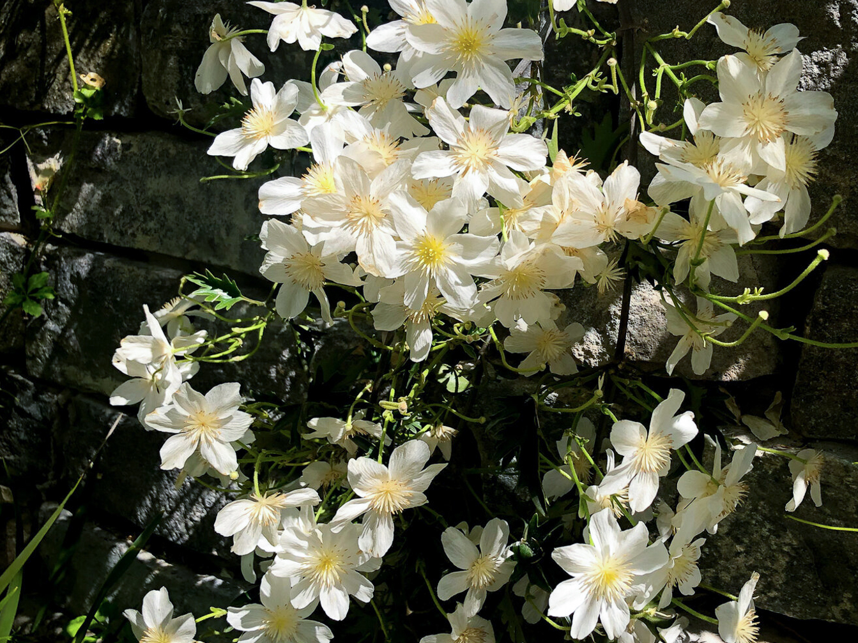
is the white clematis flower at 478,154 thinner than 3cm across
Write 1 for yes and 0 for no.
0
